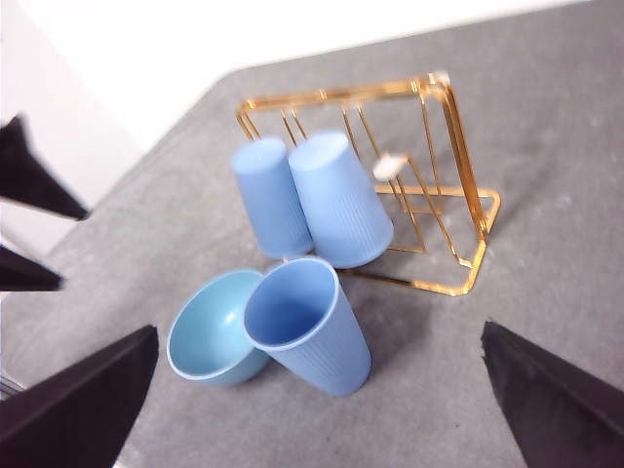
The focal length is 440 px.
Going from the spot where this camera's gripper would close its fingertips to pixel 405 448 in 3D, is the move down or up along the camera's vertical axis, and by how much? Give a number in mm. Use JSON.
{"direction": "down", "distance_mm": 132}

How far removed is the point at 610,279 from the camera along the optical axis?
348 millimetres

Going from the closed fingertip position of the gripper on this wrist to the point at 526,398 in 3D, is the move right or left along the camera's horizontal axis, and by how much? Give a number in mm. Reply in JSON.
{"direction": "right", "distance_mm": 46}

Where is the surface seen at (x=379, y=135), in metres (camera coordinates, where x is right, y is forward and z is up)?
(0.085, 0.624, 0.139)

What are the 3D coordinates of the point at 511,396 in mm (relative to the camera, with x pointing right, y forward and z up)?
(46, 106, -39)

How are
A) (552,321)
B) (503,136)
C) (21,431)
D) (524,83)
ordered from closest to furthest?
(21,431)
(552,321)
(503,136)
(524,83)

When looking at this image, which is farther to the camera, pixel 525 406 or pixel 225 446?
pixel 225 446

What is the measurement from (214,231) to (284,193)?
0.822ft

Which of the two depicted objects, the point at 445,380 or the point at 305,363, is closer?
the point at 305,363

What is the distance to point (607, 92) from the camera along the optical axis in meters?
0.487

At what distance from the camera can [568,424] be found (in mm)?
86

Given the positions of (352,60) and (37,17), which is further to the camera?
(37,17)

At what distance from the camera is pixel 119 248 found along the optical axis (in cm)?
72.9

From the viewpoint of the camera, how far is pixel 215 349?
1.524 ft

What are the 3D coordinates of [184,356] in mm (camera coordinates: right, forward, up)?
(-134, 437, -123)

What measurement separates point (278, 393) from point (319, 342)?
132mm

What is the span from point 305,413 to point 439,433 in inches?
4.57

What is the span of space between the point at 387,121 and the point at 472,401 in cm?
42.1

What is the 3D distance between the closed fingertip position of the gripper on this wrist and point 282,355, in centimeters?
19.7

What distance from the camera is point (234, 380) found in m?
0.404

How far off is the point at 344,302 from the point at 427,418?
110 millimetres

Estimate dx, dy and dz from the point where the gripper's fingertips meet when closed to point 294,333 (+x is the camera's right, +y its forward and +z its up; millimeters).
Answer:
(-23, 258, -58)

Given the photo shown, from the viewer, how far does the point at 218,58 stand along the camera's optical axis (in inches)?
41.77

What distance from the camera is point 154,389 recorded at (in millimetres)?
481

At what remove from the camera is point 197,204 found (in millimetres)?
716

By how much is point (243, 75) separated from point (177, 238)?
52.1 cm

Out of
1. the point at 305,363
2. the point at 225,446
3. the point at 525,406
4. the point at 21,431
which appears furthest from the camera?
the point at 225,446
